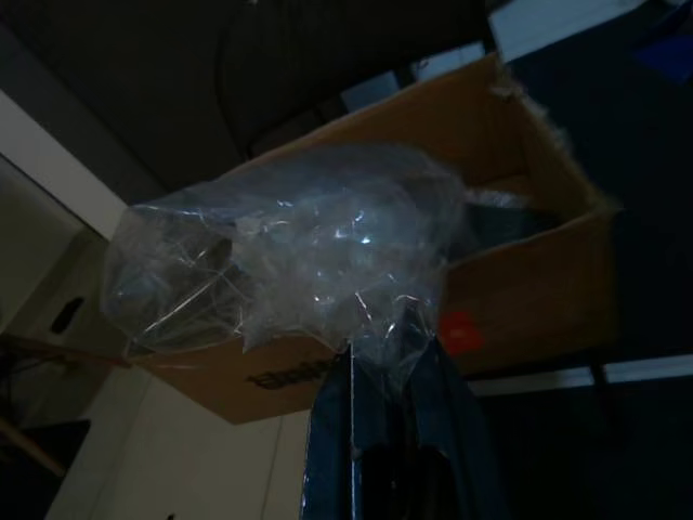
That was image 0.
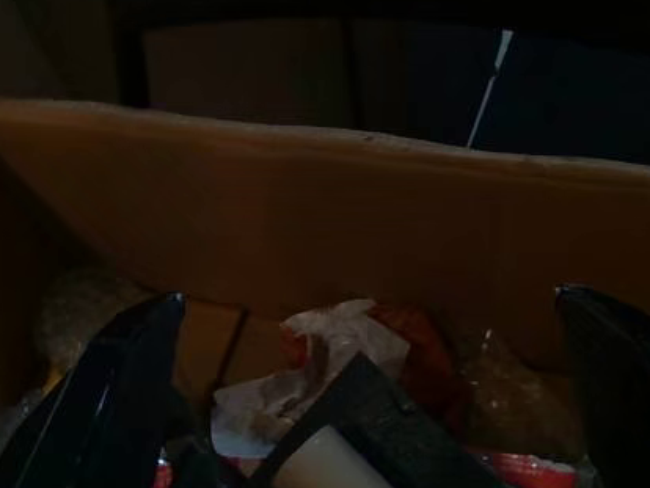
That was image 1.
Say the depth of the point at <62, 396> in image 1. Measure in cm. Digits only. 7.9
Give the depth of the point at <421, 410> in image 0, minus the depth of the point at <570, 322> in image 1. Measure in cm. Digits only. -2.5
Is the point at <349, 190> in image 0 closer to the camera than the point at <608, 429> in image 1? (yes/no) No
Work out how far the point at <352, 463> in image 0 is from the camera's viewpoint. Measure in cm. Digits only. 7.1
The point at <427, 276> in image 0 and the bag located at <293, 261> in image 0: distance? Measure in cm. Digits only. 3.3
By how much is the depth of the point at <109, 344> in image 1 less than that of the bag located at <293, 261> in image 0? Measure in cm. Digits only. 2.1
